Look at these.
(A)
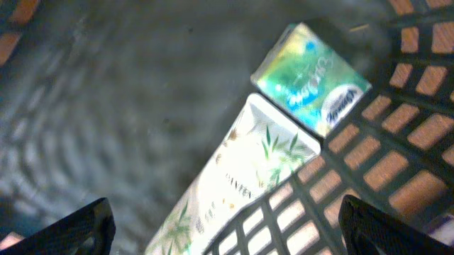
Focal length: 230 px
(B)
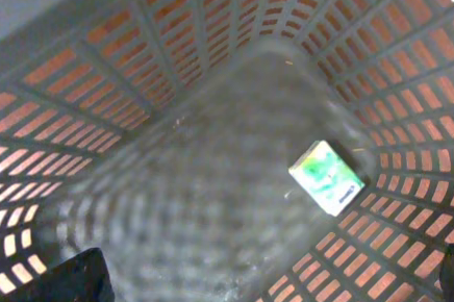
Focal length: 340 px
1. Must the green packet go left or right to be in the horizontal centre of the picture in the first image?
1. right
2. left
2
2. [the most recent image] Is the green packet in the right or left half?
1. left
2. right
2
